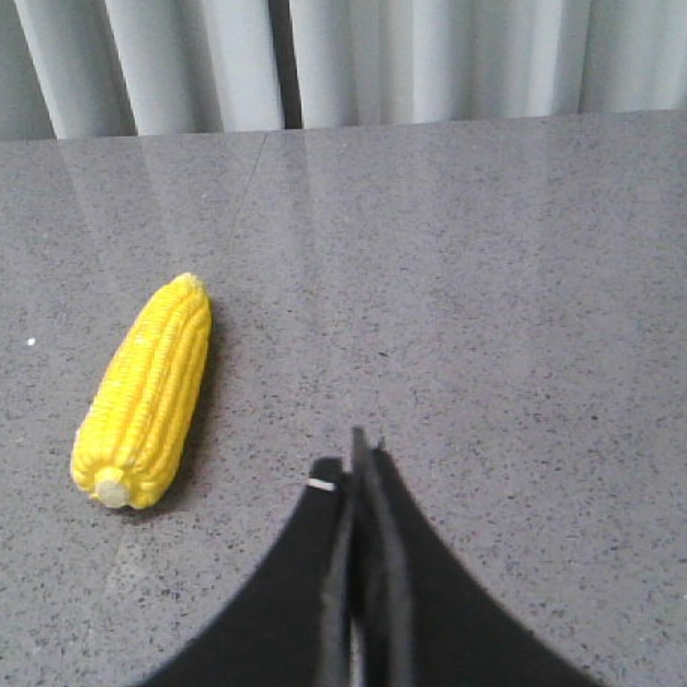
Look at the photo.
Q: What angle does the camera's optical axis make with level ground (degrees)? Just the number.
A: 38
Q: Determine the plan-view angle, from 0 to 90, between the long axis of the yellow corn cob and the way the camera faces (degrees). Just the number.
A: 7
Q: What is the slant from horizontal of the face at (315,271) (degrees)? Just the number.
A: 0
